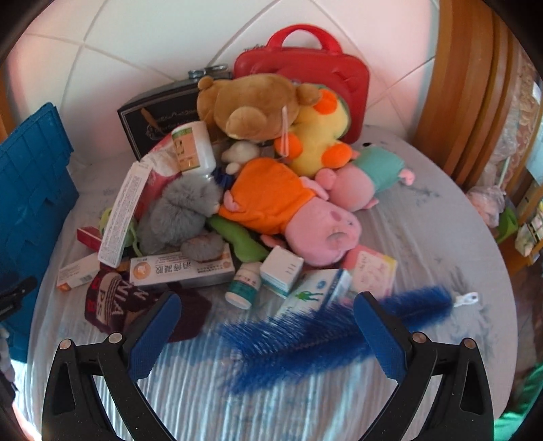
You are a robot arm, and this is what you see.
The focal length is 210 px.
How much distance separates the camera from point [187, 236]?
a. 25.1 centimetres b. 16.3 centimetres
a
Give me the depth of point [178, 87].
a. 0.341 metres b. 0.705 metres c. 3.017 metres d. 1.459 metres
a
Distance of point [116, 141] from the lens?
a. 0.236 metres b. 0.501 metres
b
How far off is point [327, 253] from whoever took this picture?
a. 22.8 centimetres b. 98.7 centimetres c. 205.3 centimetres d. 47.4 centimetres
a
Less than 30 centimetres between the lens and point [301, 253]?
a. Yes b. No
a
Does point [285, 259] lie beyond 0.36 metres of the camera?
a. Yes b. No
b
